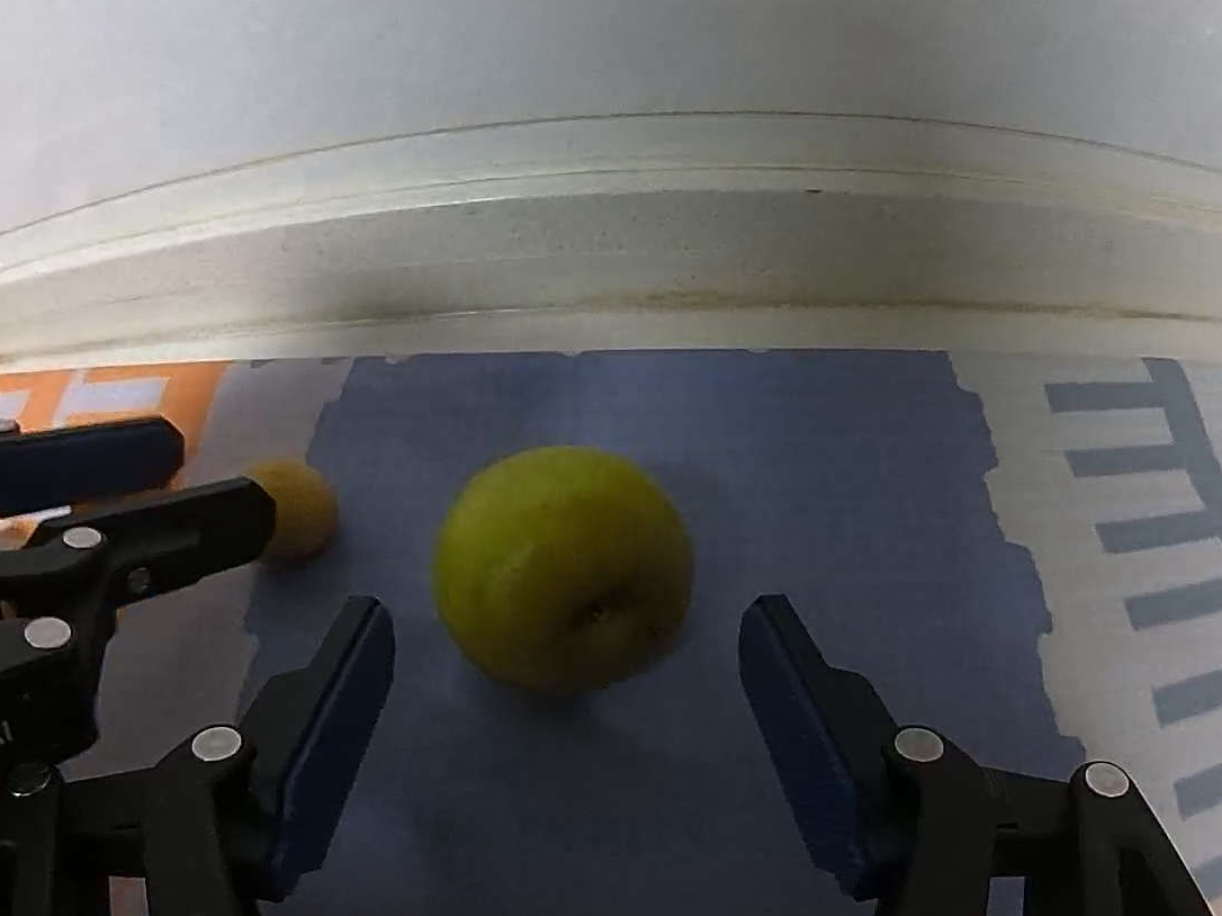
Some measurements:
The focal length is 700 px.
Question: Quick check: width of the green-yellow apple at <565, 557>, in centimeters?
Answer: 4.6 cm

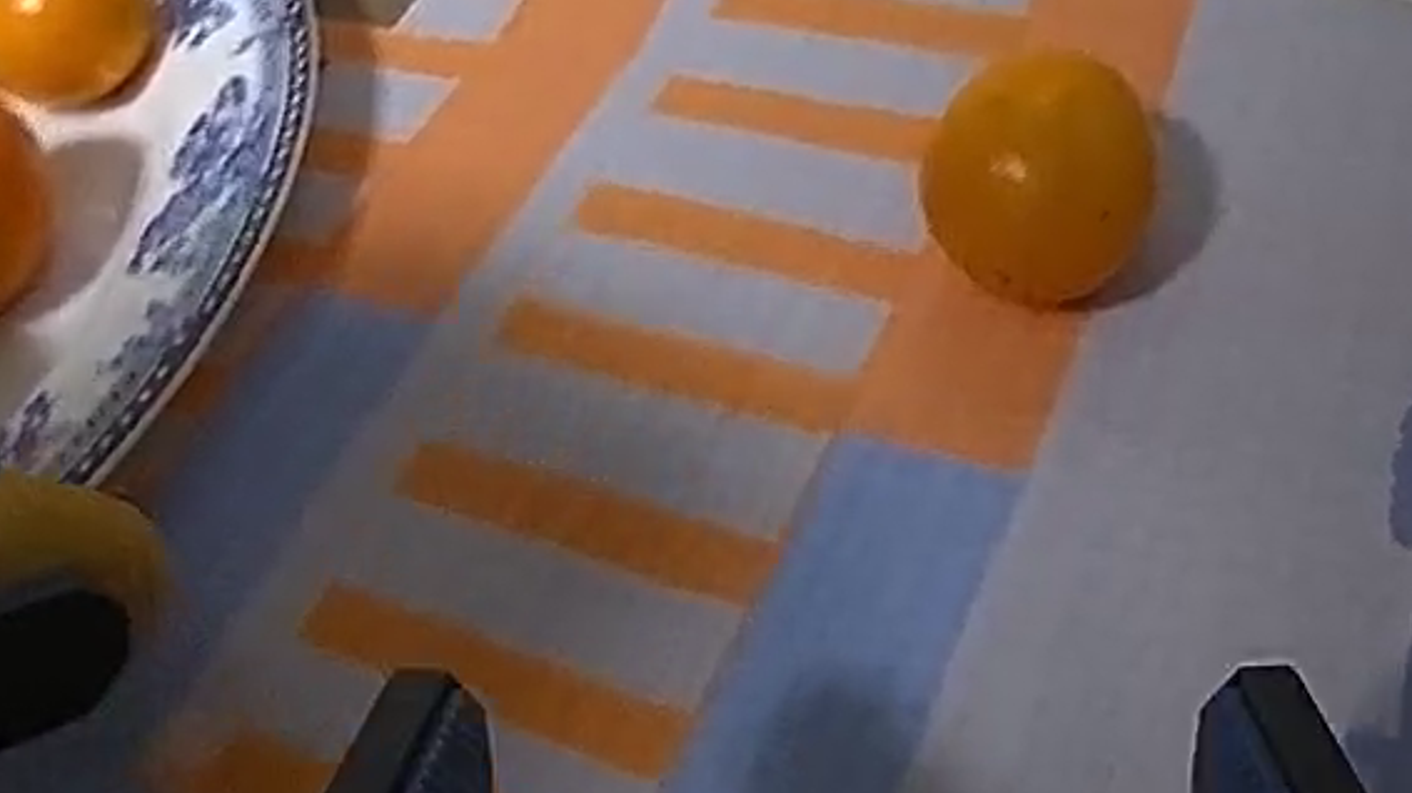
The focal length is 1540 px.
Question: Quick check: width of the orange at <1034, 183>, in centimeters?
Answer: 3.0 cm

